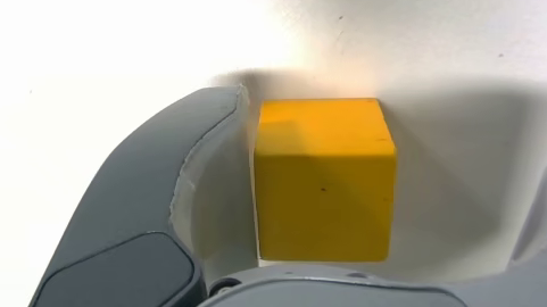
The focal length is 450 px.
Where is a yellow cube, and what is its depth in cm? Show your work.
Position in the image: (324, 182)
Opposite edges: (255, 180), (395, 180)
Apparent size = 395 - 255 = 140 px
Physical size ~ 3.8 cm
Distance = focal length * physical size / apparent size = 450 * 3.8 / 140 = 12.2 cm
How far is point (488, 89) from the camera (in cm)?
15.1
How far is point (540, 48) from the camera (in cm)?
14.3
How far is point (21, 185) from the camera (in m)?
0.20
